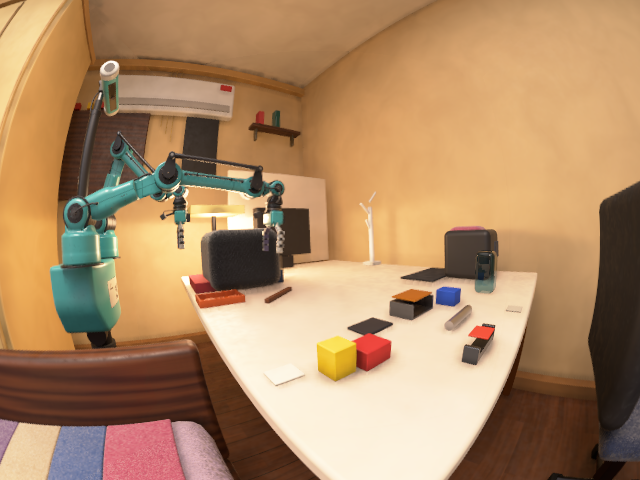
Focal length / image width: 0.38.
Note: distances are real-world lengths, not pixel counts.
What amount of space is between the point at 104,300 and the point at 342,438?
0.866 metres

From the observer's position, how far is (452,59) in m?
1.242

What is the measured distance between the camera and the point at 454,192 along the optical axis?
142.8 centimetres

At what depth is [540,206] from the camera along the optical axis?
0.961m

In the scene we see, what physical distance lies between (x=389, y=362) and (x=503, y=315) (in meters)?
0.400

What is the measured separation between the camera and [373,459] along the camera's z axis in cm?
18.0

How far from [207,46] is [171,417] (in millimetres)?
2885

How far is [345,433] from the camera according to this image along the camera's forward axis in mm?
229

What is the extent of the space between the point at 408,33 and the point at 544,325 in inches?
96.78

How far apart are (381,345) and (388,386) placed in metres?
0.086

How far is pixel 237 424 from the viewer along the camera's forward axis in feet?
3.245

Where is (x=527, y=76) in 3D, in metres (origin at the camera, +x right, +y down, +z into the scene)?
(1.297, -1.022, 0.848)

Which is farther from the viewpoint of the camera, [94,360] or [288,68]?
[288,68]

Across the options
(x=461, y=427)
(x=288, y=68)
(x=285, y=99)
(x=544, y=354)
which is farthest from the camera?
(x=285, y=99)

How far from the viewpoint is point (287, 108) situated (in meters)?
2.724

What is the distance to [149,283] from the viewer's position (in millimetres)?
1825

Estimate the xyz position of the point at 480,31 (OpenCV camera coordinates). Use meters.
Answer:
(1.162, -1.510, 0.990)

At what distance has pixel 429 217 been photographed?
1602mm

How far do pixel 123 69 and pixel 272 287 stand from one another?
108.63 inches

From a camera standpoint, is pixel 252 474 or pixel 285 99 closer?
pixel 252 474

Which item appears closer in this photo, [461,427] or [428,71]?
[461,427]

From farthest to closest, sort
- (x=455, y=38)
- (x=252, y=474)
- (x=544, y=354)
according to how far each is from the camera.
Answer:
(x=455, y=38), (x=544, y=354), (x=252, y=474)

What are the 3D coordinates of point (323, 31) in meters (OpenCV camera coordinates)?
(0.034, -2.036, 1.735)
